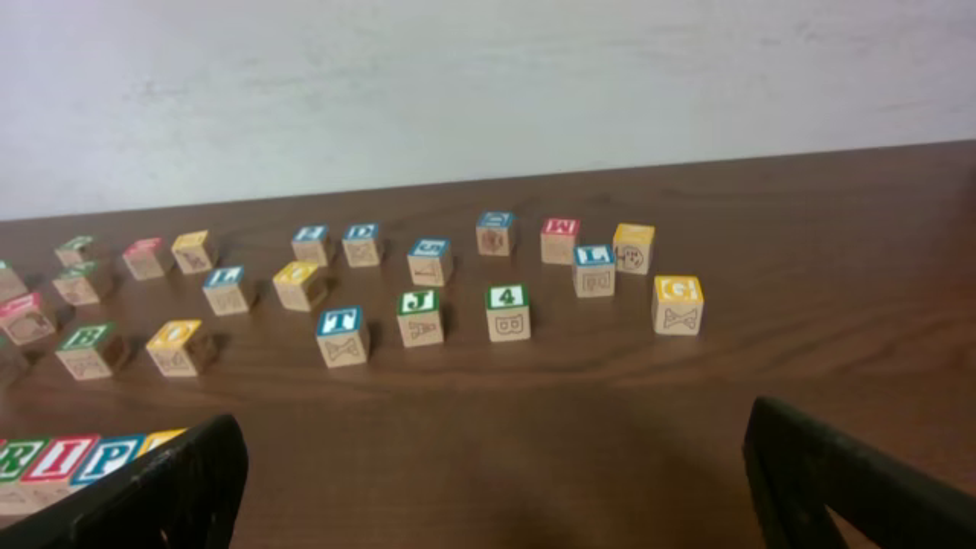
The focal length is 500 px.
(1) Measured side to side, is the small wooden cube located at [679, 298] larger than 0.02 metres?
Solution: Yes.
(2) How far away from the viewer does the small wooden cube located at [679, 298] sit, in m?
Solution: 0.339
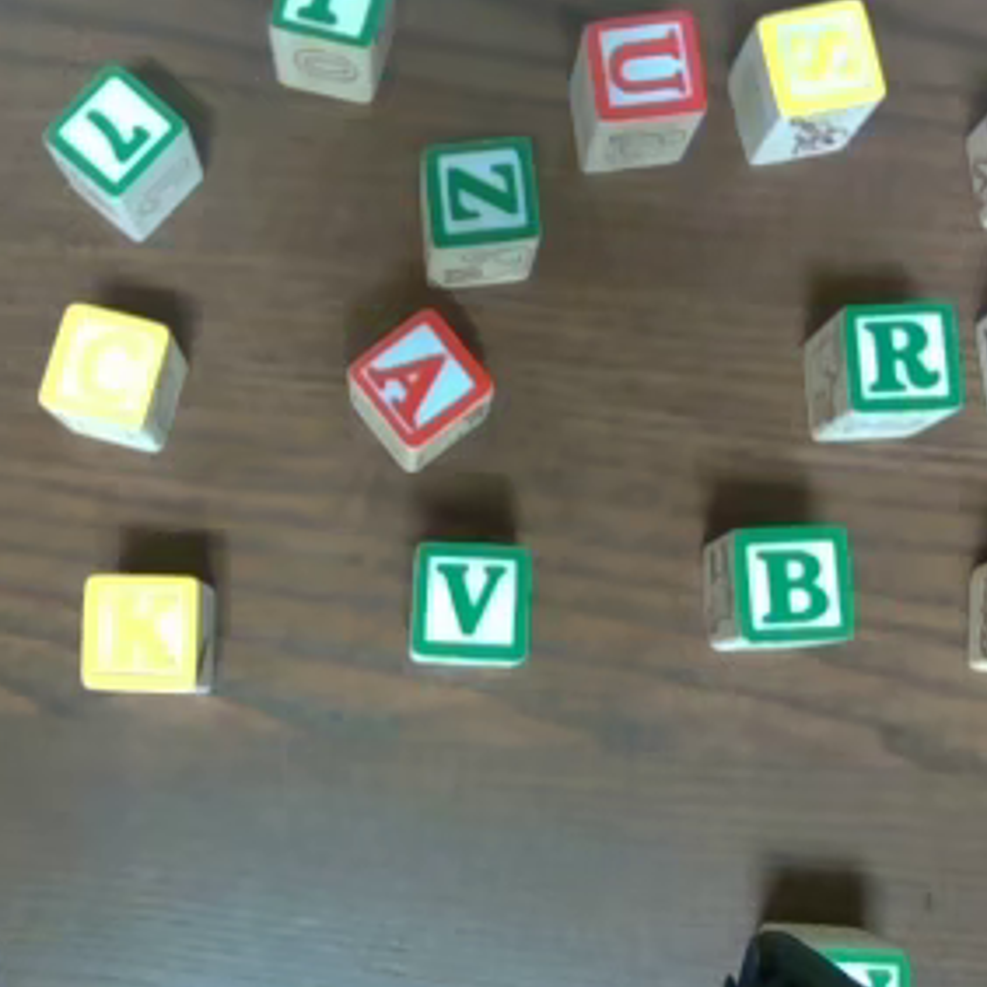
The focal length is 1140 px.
(3) Measured side to side, is the red-lettered cube located at [425, 390] larger than 0.02 metres?
Solution: Yes.
(4) How far away from the viewer does the yellow cube located at [145, 635] sit, in m?
Solution: 0.299
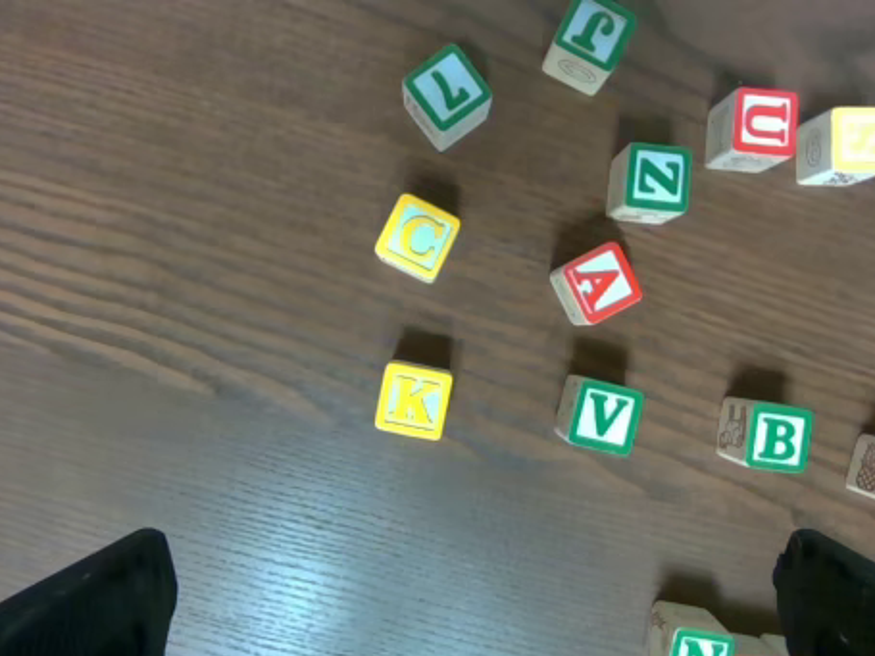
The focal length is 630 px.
(5) Measured side to side, is the yellow block located at [420, 229] larger than 0.07 metres?
Solution: No.
(6) How far away from the viewer does the red-lettered cube located at [754, 118] sit, in m?
Solution: 0.286
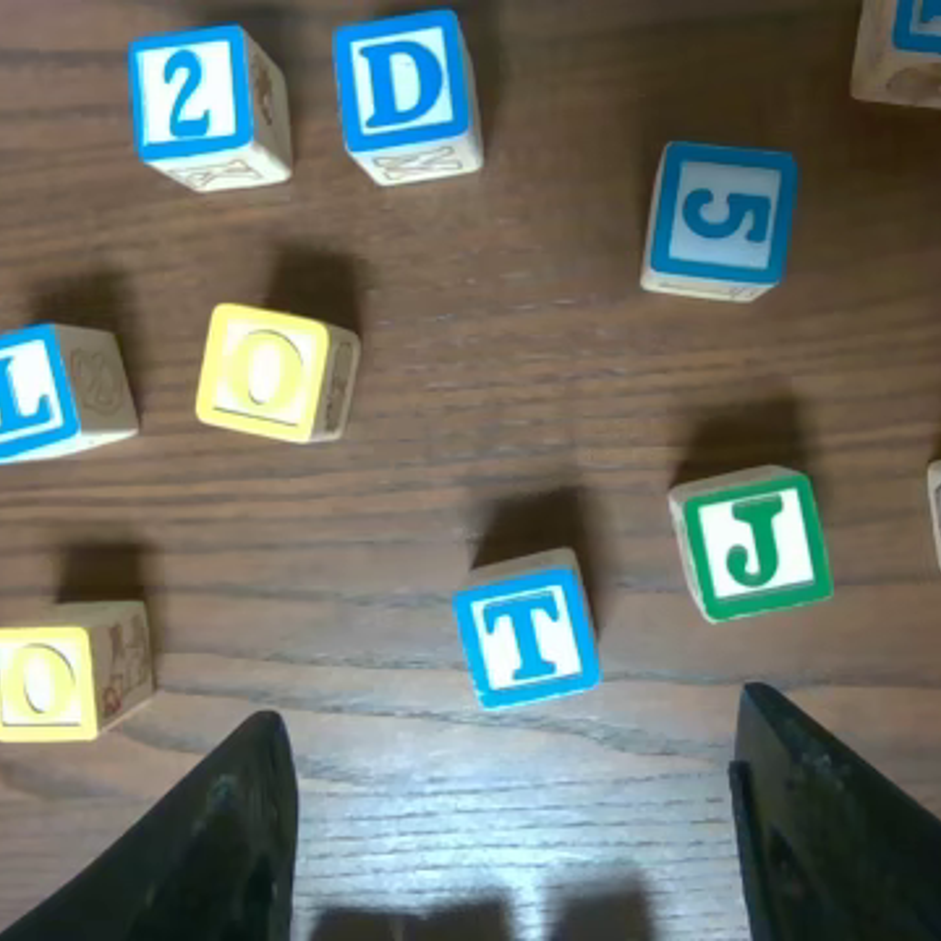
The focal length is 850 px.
(7) How far away from the viewer does the yellow cube located at [280, 362] sit, in m?
Solution: 0.206
